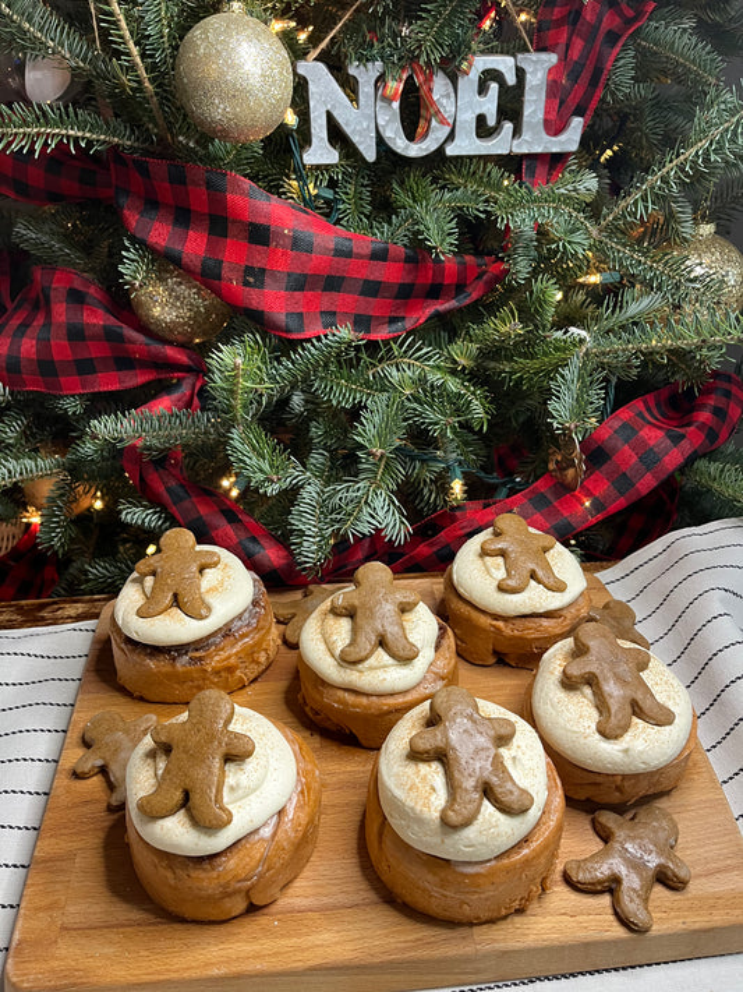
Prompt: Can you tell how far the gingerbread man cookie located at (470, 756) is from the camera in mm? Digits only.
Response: 511

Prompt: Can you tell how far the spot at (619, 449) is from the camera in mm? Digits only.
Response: 701

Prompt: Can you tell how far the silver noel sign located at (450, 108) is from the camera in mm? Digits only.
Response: 621

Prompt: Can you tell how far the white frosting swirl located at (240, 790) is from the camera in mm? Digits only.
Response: 511

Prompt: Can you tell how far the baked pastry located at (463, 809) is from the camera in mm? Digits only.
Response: 494

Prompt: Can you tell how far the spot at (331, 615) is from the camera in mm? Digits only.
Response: 606

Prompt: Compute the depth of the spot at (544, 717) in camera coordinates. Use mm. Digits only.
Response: 563

